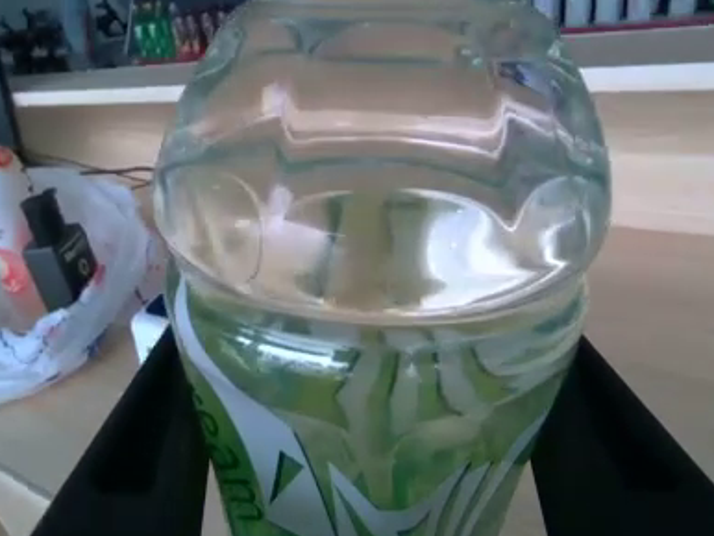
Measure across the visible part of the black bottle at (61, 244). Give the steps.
Physical size ≈ 6.1 cm
Edges: (26, 261), (85, 234)
Size in the image = √((85 - 26)² + (261 - 234)²) = 65 px
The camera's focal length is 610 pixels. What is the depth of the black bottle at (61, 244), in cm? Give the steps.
Distance = focal length · physical size / size in the image = 610 · 6.1 / 65 = 57.2 cm
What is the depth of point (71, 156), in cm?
110.3
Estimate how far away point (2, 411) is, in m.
0.501
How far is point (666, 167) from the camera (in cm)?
52.8
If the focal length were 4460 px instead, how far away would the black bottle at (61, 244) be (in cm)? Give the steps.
Distance = focal length · physical size / size in the image = 4460 · 6.1 / 65 = 418.6 cm
